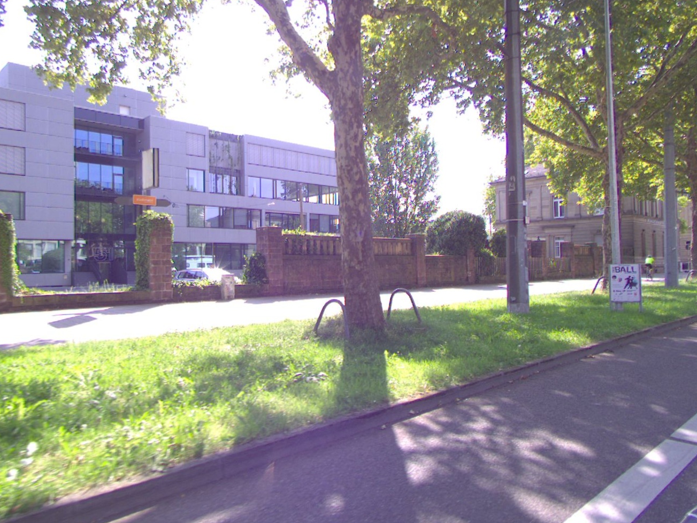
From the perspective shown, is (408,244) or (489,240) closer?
(408,244)

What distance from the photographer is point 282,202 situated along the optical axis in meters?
65.0

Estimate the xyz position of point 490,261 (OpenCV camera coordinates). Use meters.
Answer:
(7.84, -0.03, 31.25)

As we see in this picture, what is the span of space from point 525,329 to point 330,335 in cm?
358

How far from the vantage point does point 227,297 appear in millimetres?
17445

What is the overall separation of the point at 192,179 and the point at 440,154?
2683 cm

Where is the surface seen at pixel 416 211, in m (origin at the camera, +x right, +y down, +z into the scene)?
(5.51, -4.02, 45.37)

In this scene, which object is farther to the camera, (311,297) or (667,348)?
(311,297)

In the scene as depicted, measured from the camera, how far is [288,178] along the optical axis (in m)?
66.0

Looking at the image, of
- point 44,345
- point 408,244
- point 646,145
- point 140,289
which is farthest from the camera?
point 646,145

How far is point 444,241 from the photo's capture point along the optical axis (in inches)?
1157

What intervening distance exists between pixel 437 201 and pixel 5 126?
36914mm

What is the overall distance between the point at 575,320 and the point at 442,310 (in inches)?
138

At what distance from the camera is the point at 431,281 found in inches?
1065

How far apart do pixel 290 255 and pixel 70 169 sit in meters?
35.2

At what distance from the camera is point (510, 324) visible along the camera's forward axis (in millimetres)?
10289

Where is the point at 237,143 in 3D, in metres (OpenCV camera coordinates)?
(-12.84, -13.12, 60.21)

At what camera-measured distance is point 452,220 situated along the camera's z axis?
29.6 meters

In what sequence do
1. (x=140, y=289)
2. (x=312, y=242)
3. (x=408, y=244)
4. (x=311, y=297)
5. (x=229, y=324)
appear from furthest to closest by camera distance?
(x=408, y=244) > (x=312, y=242) > (x=311, y=297) > (x=140, y=289) > (x=229, y=324)

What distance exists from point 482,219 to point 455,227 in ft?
6.67

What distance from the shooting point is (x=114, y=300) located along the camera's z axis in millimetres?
14815

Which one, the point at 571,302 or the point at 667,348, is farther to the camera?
the point at 571,302

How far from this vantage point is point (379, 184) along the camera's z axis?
4566 centimetres
